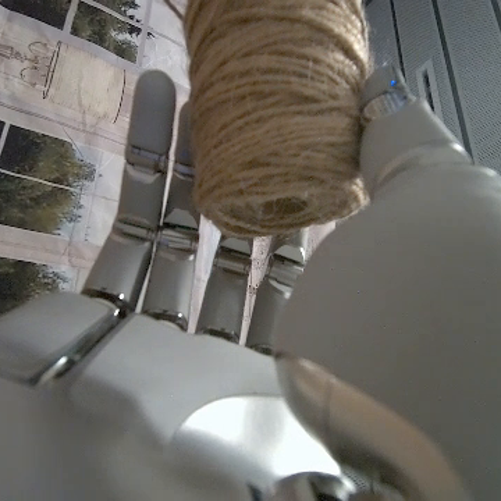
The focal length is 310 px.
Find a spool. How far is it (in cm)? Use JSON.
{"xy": [279, 67], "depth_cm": 9.0}
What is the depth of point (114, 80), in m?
0.56
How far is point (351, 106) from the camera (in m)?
0.10
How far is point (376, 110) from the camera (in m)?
0.09
